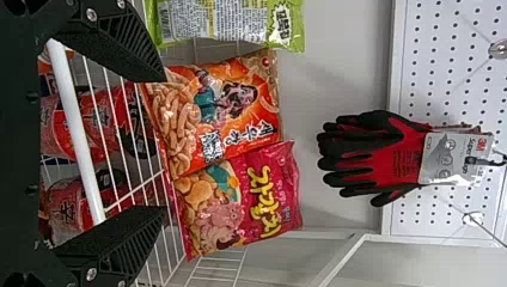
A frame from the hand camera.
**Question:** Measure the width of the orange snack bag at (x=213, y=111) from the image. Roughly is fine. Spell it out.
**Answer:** twenty centimetres

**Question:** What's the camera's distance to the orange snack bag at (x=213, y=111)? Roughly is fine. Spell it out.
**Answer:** thirty-eight centimetres

